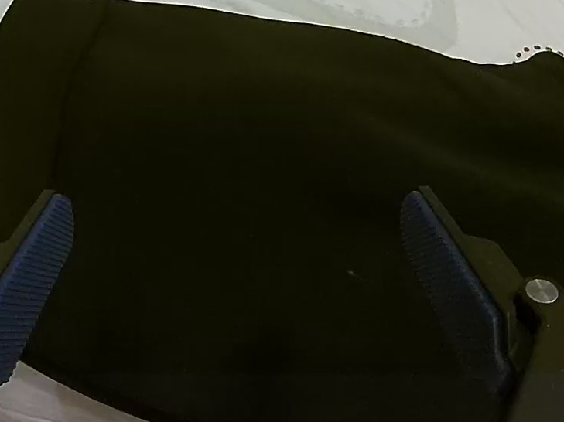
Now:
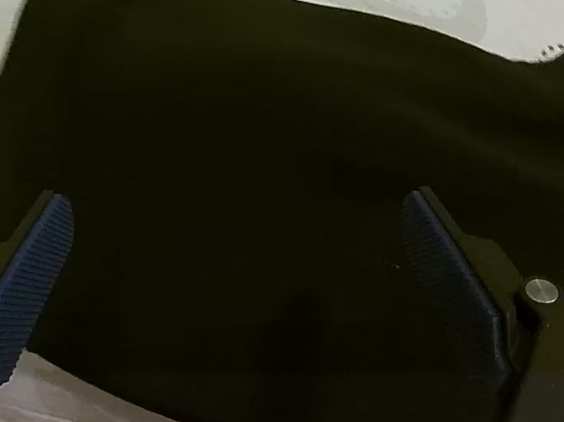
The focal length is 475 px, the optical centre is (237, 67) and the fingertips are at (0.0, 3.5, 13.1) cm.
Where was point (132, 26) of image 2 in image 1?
[101, 50]
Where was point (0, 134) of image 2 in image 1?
out of view
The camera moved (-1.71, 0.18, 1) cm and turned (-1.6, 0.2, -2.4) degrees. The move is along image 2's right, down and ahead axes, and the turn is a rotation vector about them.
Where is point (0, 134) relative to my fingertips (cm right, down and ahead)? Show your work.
Same point in image 1: out of view, so can't triangulate
Depth by eye ≈ 15.5 cm
Right of the camera ≈ -8.6 cm
Down from the camera ≈ 2.4 cm
From the fingertips = (right, down, depth) − fingertips = (-8.6, 2.4, 15.5) − (0.0, 3.5, 13.1) = (-8.6, -1.1, 2.4) cm
Is that point where the fingertips would close? no
